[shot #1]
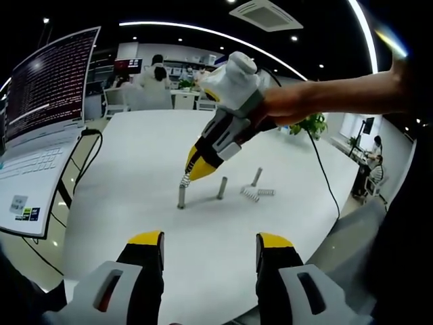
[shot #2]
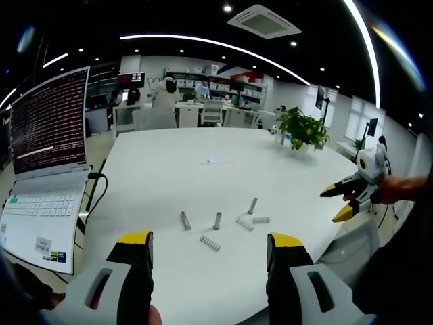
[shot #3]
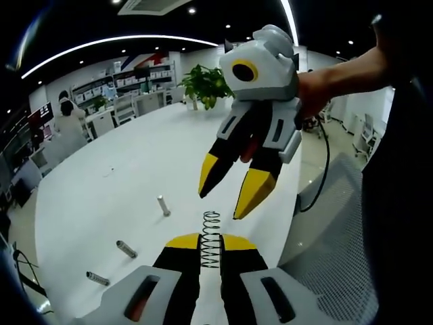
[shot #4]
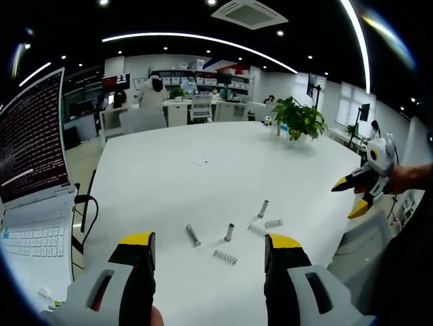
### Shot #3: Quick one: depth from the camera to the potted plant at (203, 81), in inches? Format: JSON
{"answer_in": 26}

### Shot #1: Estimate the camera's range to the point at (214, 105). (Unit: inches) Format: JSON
{"answer_in": 118}

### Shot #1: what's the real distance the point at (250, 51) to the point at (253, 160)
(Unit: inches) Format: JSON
{"answer_in": 250}

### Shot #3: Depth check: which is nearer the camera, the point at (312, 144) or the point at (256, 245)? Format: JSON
{"answer": "point at (256, 245)"}

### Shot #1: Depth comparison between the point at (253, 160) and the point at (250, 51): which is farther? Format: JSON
{"answer": "point at (250, 51)"}

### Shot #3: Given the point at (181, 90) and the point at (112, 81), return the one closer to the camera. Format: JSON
{"answer": "point at (181, 90)"}

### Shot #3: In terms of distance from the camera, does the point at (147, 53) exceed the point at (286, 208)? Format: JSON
{"answer": true}

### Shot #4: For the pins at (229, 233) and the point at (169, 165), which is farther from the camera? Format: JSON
{"answer": "point at (169, 165)"}

